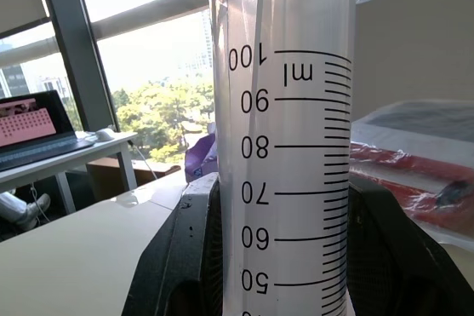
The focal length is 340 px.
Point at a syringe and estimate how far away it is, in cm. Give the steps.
Pixel: (287, 181)
Edge pixels: (219, 170), (348, 168)
Span in pixels = √((348 − 219)² + (170 − 168)²) = 129 px
Real span ≈ 2.9 cm
Depth = focal length × real span / span in pixels = 340 × 2.9 / 129 = 7.6 cm
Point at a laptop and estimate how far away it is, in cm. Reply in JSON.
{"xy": [27, 130], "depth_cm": 115.3}
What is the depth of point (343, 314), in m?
0.079
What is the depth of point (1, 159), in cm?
107.4
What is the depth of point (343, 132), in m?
0.072
